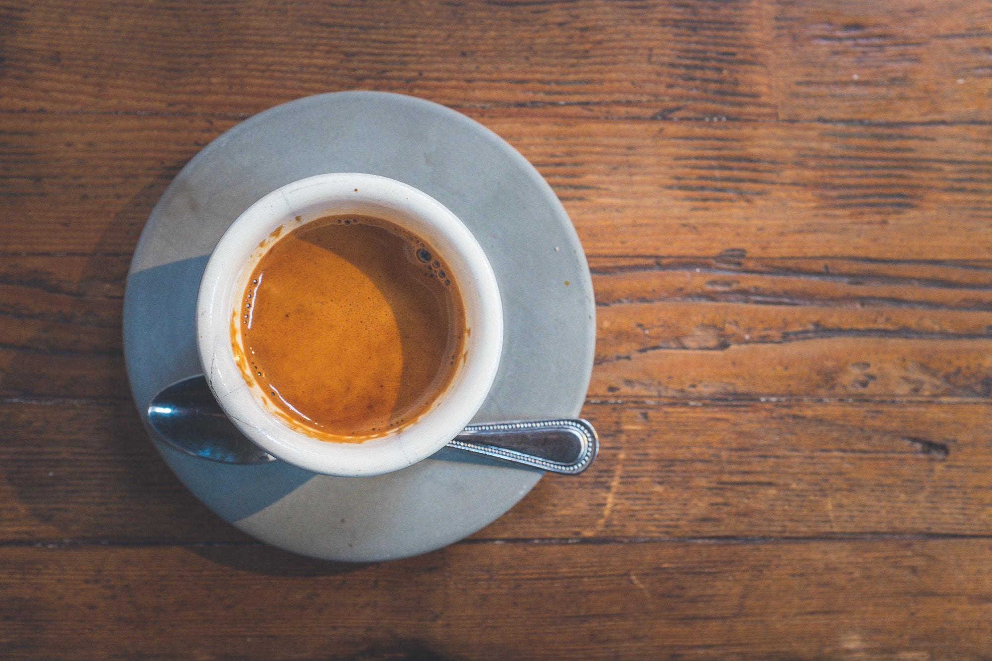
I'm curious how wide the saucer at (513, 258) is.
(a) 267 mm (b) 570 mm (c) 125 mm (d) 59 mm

c

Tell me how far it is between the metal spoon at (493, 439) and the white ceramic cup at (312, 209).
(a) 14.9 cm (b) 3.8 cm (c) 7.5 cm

c

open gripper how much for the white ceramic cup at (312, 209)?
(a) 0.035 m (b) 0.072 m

b

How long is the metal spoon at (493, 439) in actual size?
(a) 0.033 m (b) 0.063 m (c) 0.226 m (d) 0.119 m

d

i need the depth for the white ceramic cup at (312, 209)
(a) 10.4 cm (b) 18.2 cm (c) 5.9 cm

b

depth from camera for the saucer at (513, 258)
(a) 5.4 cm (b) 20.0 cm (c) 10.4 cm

b

